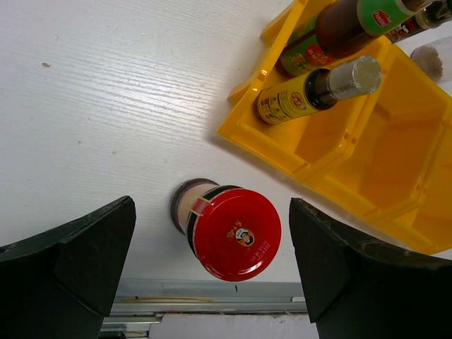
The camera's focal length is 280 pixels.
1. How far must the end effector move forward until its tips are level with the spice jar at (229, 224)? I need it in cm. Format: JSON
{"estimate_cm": 1.2}
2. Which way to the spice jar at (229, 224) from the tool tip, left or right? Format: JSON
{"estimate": "right"}
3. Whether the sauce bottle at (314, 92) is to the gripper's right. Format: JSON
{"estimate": true}
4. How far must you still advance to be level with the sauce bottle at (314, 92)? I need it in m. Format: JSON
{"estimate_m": 0.120}
